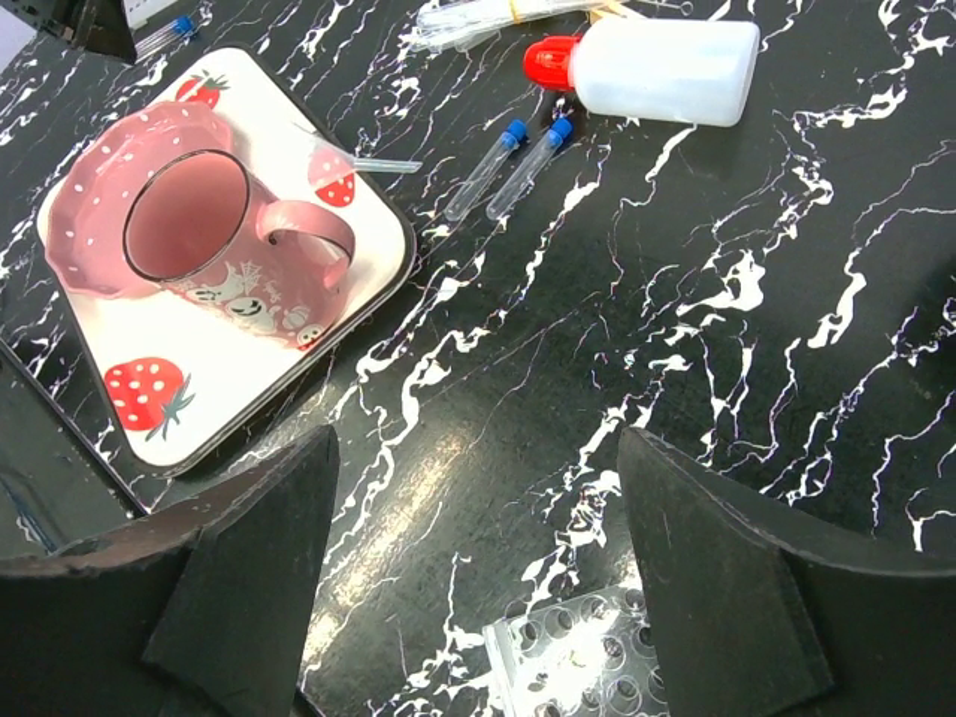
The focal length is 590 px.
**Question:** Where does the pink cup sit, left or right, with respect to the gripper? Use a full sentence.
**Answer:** Relative to the gripper, the pink cup is on the left.

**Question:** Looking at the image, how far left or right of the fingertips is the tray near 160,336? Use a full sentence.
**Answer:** Relative to the jaws, the side-to-side position of the tray near 160,336 is 25.7cm left.

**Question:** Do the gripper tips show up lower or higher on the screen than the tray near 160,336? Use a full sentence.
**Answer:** In the 2D image, the gripper tips appear lower than the tray near 160,336.

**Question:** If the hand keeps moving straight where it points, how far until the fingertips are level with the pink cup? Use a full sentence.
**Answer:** Counting only the direction the gripper points, the pink cup is ahead of the jaw tips by 18.0cm.

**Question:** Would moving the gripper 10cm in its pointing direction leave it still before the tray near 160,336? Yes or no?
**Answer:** yes

